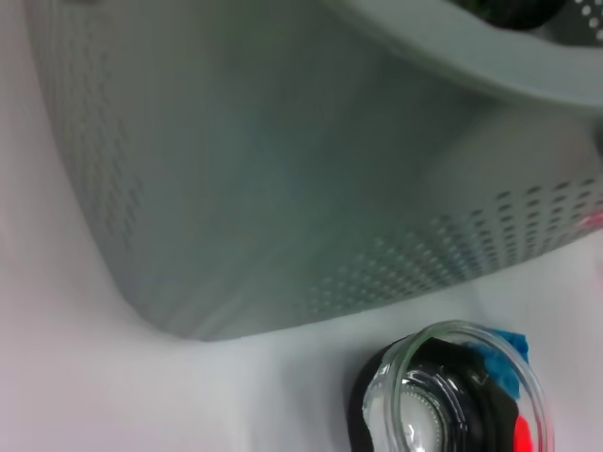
Determine whether pixel (248, 212) is positioned farther from the camera than pixel (313, 318).
a. Yes
b. No
b
Distance from camera to pixel (403, 357) minus distance to pixel (159, 102): what is it?
a. 10 cm
b. 17 cm
a
how far is pixel (248, 212) from pixel (508, 395) in real life
a. 10 cm
b. 18 cm
b
Is it pixel (508, 395) or pixel (99, 203) that's closer to the camera?
a. pixel (508, 395)
b. pixel (99, 203)
b
Tell me the distance from the camera to pixel (574, 222).
a. 21 cm
b. 14 cm
c. 30 cm
a
